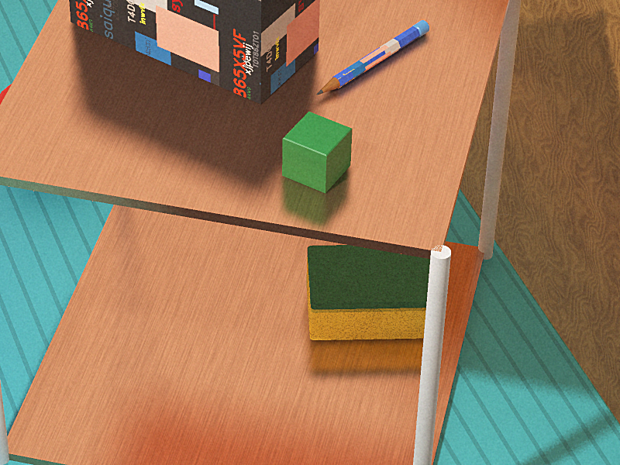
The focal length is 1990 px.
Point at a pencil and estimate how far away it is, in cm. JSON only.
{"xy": [376, 56], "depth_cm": 117.2}
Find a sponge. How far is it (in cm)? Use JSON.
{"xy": [365, 294], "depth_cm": 132.1}
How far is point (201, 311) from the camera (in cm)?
135.6
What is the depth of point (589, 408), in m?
1.307
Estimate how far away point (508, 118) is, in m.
1.591
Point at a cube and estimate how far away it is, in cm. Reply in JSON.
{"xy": [316, 152], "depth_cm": 107.6}
